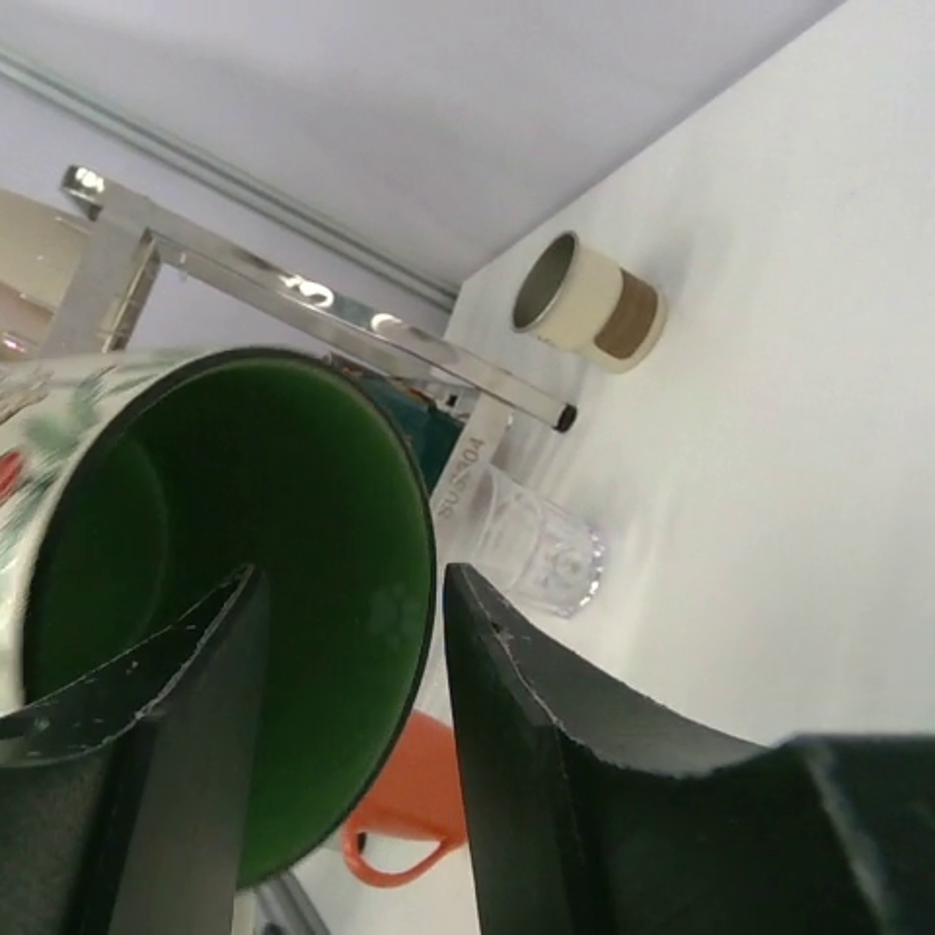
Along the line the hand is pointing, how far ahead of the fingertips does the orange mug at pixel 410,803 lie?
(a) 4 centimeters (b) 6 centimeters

(b) 6 centimeters

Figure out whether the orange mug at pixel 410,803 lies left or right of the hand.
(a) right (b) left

(a) right

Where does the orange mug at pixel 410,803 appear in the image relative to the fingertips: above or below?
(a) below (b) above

(a) below

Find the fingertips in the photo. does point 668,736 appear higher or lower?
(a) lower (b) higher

(a) lower

